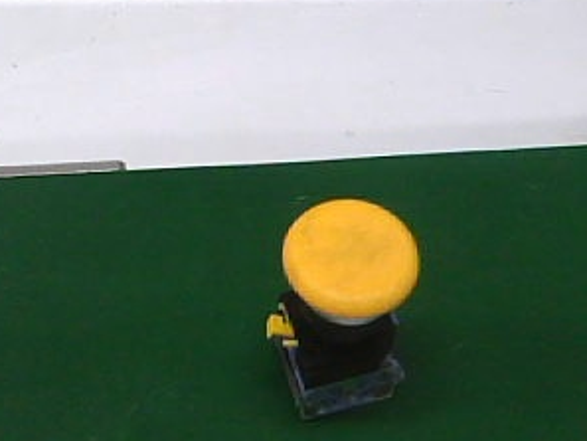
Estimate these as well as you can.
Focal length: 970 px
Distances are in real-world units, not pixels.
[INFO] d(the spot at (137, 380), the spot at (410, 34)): 0.276 m
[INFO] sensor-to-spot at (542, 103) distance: 0.499 m
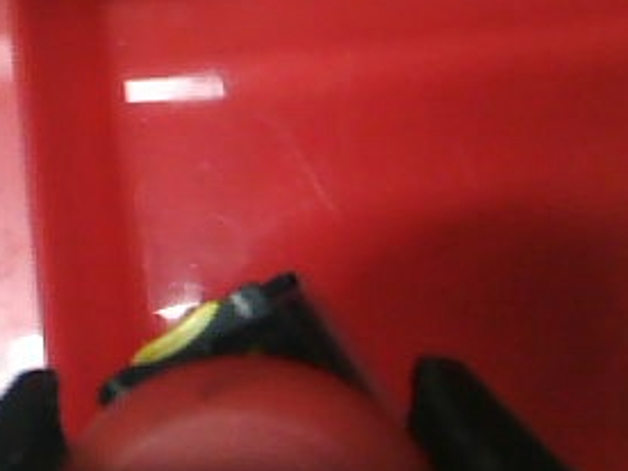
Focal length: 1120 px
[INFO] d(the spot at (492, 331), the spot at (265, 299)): 0.120 m
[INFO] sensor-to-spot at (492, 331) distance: 0.220 m
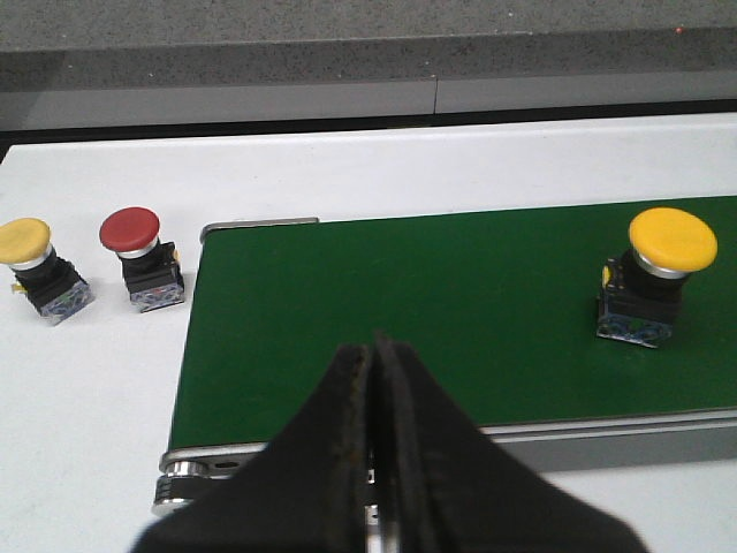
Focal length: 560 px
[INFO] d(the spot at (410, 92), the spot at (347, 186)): 0.111 m
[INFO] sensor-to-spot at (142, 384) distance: 0.381 m
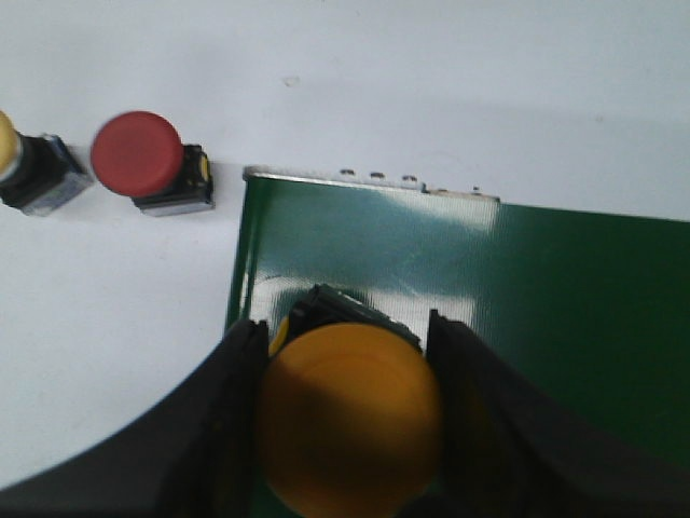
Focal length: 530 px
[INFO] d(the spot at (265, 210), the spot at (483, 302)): 0.101 m
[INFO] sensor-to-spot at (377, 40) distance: 0.314 m
